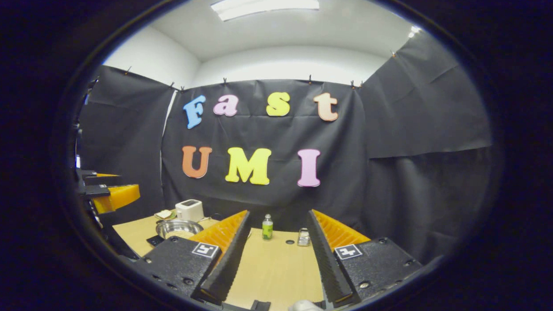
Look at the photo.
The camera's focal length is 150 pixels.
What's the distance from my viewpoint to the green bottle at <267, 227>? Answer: about 71.6 centimetres
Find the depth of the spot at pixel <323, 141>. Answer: about 101.0 centimetres
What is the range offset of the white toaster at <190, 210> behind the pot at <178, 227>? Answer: about 16.8 centimetres
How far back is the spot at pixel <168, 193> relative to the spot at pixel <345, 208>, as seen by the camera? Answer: about 16.6 centimetres
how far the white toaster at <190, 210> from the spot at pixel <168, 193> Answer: about 57.4 centimetres
